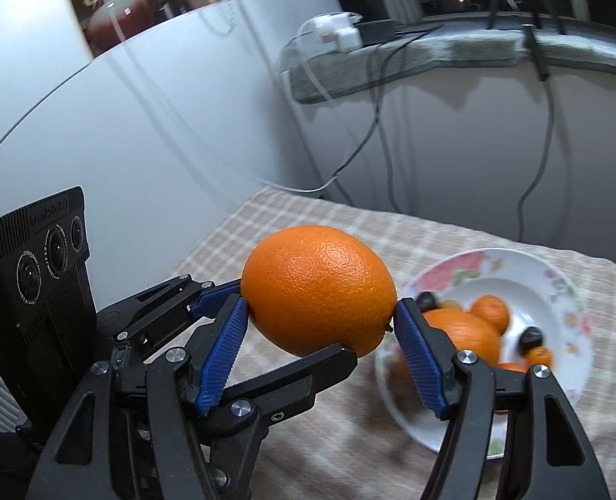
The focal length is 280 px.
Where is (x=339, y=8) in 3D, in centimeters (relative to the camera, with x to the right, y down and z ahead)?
(8.0, -65.2, 53.4)

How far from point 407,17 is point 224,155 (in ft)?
3.06

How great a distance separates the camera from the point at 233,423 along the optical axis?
72 millimetres

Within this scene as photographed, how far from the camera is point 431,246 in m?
0.29

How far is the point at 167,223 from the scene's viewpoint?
449mm

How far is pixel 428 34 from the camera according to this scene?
0.28 meters

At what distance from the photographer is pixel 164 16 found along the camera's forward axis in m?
0.43

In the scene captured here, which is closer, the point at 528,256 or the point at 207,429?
the point at 207,429

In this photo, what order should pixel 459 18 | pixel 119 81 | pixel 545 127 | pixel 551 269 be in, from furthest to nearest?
pixel 459 18 > pixel 119 81 > pixel 545 127 > pixel 551 269

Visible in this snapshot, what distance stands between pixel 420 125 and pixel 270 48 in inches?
13.71

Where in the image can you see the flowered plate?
(554, 302)

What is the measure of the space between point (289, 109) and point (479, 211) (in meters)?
0.44

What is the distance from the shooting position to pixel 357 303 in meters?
0.11

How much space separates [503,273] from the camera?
0.20 meters

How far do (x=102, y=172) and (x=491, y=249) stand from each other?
0.53m

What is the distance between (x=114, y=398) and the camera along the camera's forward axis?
0.196 feet

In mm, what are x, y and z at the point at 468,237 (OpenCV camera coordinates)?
(182, -11, 275)

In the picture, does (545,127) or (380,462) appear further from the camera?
(545,127)
